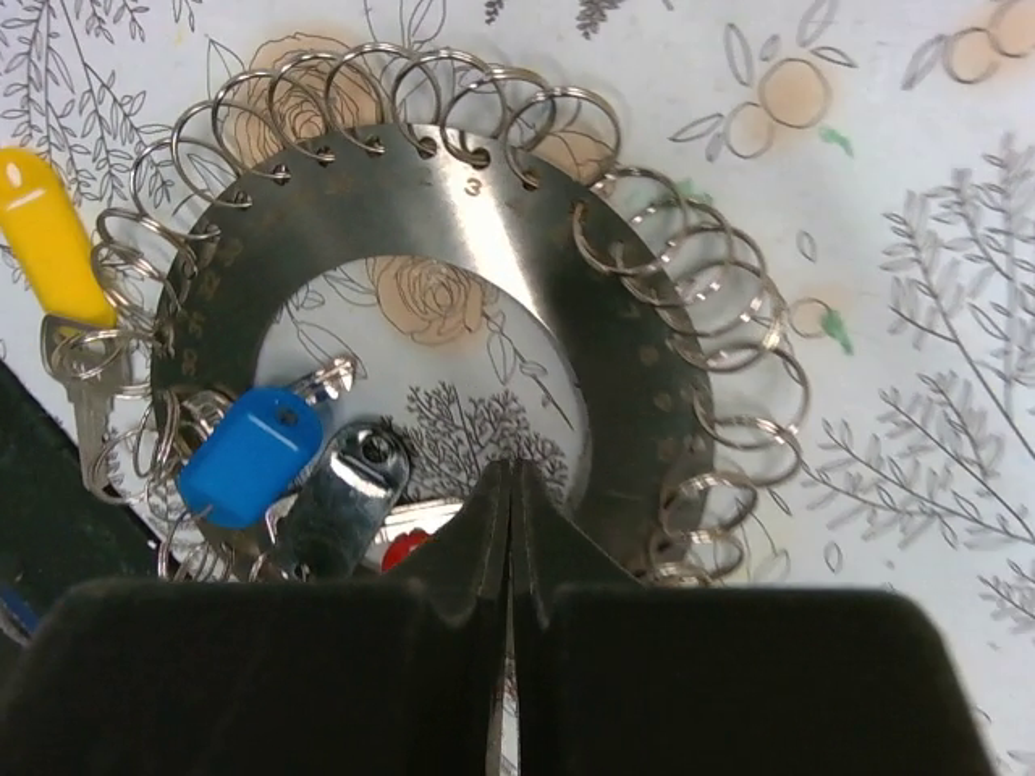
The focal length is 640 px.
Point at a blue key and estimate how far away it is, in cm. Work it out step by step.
Location: (267, 437)
Edge pixels: (216, 428), (287, 487)
Size in pixels = sqrt((287 - 216)**2 + (487 - 428)**2) = 92 px
True size ~ 2.2 cm
Depth = focal length * true size / size in pixels = 640 * 2.2 / 92 = 15.3 cm
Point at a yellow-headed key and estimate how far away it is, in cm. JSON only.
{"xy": [41, 227], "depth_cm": 15.5}
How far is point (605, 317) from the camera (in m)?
0.14
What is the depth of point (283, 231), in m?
0.14
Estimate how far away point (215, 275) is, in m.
0.15
